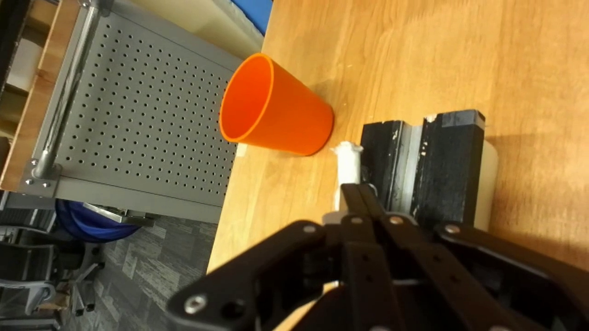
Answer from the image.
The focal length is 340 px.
please estimate depth for the surface at (288, 35)
Tell me briefly.
Answer:
Around 16.4 inches.
I need to know which of the bar at (448, 170) and the orange cup at (285, 108) is farther from the camera. Answer in a sentence.
Answer:
That's the orange cup.
If you measured from the camera, would the surface at (77, 296) or the surface at (40, 286) be closer? Tell me briefly.
Answer:
The surface at (40, 286), I think.
Could you figure out which of the surface at (354, 276) and the surface at (142, 273) is farther away? Answer in a sentence.
Answer:
The surface at (142, 273) sits farther back.
Taking 78 inches as the threshold, is the surface at (195, 173) beyond it from the camera? True or false?
Answer:
false
Can you measure the bar at (448, 170) to the orange cup at (285, 108)? Tell me briefly.
Answer:
Best guess: 5.6 inches.
I want to know how far the surface at (234, 58) is from the camera. Answer in a sentence.
Answer:
The depth is 42.0 inches.
Quick check: how far is the surface at (234, 58) from the surface at (195, 173)? Tell me briefly.
Answer:
15.2 inches
